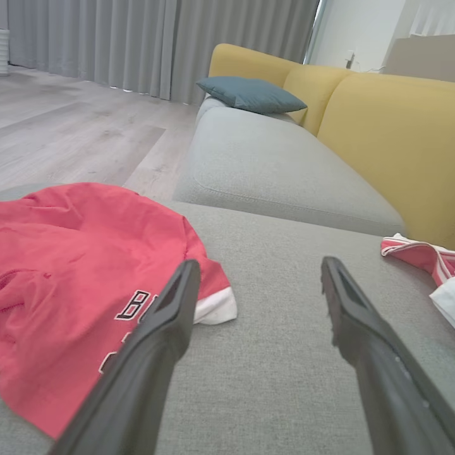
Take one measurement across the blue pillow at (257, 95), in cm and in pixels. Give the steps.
True size: about 64.3 cm
Opposite edges: (197, 82), (306, 107)
Size in the image = sqrt((306 - 197)^2 + (107 - 82)^2) = 112 px
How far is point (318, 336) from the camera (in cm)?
27.3
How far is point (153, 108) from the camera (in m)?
2.830
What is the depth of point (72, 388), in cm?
17.9
